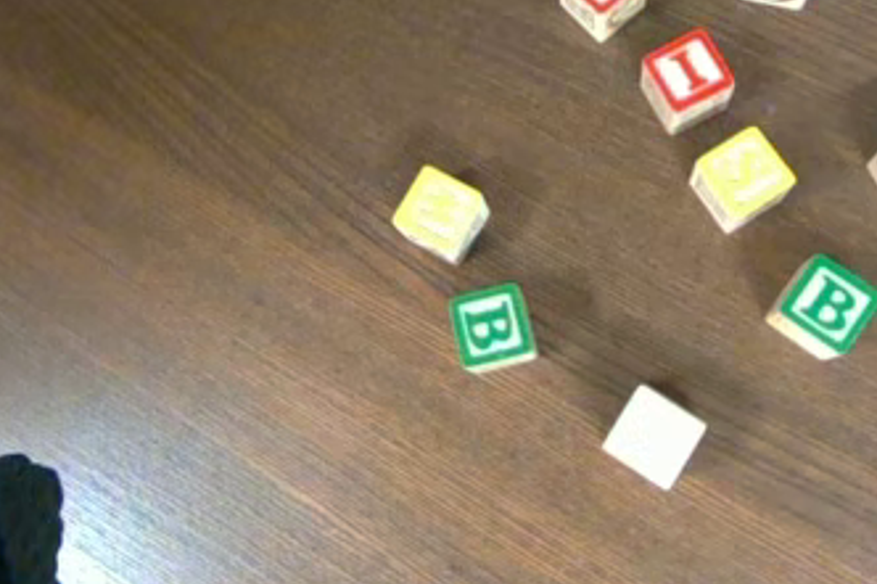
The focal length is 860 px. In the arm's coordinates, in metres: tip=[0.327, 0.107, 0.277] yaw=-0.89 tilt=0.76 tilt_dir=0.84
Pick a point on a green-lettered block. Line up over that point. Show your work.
Green-lettered block: pixel (490, 313)
Spot straight below the gripper: (573, 467)
Gap right in the picture ≈ -0.033 m
Gap up in the picture ≈ 0.061 m
Picture right, in the arm's axes = (cos(yaw), sin(yaw)) = (cos(-0.89), sin(-0.89)) = (0.629, -0.777)
Picture up, in the arm's axes = (-sin(yaw), cos(yaw)) = (0.777, 0.629)
Move = gap right × picture right + gap up × picture up = -0.033 × (0.629, -0.777) + 0.061 × (0.777, 0.629) = (0.027, 0.064) m
Target = tip + move = (0.327, 0.107) + (0.027, 0.064) = (0.354, 0.171) m
Length of the move = √(0.027² + 0.064²) = 0.069 m
Lined up before the move (within 0.02 m)? 0.069 ≥ 0.02, so no
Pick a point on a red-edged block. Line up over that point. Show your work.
Red-edged block: pixel (682, 72)
Spot straight below the gripper: (573, 467)
Gap right in the picture ≈ 0.051 m
Gap up in the picture ≈ 0.165 m
Picture right, in the arm's axes = (cos(yaw), sin(yaw)) = (cos(-0.89), sin(-0.89)) = (0.629, -0.777)
Picture up, in the arm's axes = (-sin(yaw), cos(yaw)) = (0.777, 0.629)
Move = gap right × picture right + gap up × picture up = 0.051 × (0.629, -0.777) + 0.165 × (0.777, 0.629) = (0.160, 0.064) m
Target = tip + move = (0.327, 0.107) + (0.160, 0.064) = (0.487, 0.171) m
Length of the move = √(0.160² + 0.064²) = 0.172 m
Lined up before the move (within 0.02 m)? 0.172 ≥ 0.02, so no
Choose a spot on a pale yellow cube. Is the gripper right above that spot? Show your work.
Pale yellow cube: pixel (740, 173)
Spot straight below the gripper: (573, 467)
Gap right in the picture ≈ 0.073 m
Gap up in the picture ≈ 0.119 m
Picture right, in the arm's axes = (cos(yaw), sin(yaw)) = (cos(-0.89), sin(-0.89)) = (0.629, -0.777)
Picture up, in the arm's axes = (-sin(yaw), cos(yaw)) = (0.777, 0.629)
Move = gap right × picture right + gap up × picture up = 0.073 × (0.629, -0.777) + 0.119 × (0.777, 0.629) = (0.138, 0.018) m
Target = tip + move = (0.327, 0.107) + (0.138, 0.018) = (0.465, 0.125) m
Length of the move = √(0.138² + 0.018²) = 0.139 m
Lined up (within 0.02 m)? 0.139 ≥ 0.02, so no
